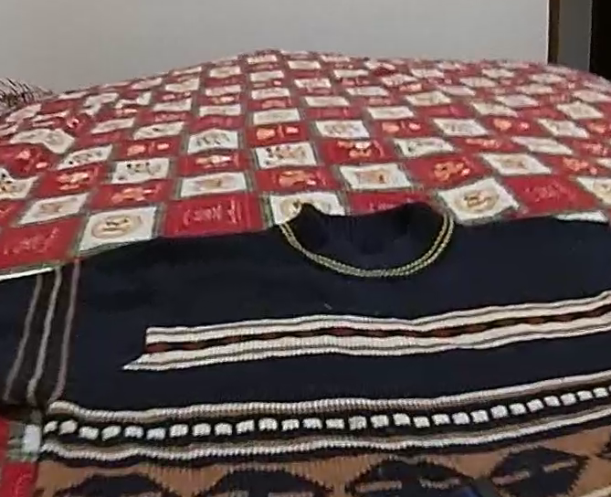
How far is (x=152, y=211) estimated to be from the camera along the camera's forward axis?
57.3 centimetres

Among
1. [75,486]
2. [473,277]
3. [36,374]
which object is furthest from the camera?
[473,277]

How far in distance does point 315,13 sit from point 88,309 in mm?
1917

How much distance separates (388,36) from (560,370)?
2.053 metres

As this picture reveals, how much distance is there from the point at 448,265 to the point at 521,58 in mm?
2228

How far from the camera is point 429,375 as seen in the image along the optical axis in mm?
346

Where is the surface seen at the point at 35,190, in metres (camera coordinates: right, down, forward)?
(-0.353, -0.085, 0.677)

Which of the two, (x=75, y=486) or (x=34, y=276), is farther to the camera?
(x=34, y=276)

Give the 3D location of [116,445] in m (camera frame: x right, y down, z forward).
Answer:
(-0.104, 0.109, 0.284)

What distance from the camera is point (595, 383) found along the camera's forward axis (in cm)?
33.4

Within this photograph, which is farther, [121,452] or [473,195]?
[473,195]

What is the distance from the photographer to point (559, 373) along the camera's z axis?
34.5cm

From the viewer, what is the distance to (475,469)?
10.91 inches

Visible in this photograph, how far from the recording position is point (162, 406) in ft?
1.037

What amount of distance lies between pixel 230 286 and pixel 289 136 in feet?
1.380

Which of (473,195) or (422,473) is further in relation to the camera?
(473,195)

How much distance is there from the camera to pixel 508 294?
0.428m

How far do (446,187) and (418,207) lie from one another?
0.469ft

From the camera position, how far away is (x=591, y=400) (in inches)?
12.65

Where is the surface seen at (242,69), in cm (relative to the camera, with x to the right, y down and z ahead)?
(-14.2, -44.0, 132.0)

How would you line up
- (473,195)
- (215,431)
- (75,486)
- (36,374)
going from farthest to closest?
(473,195) > (36,374) > (215,431) > (75,486)

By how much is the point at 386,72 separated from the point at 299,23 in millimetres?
939

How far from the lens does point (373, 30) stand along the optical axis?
7.018 feet
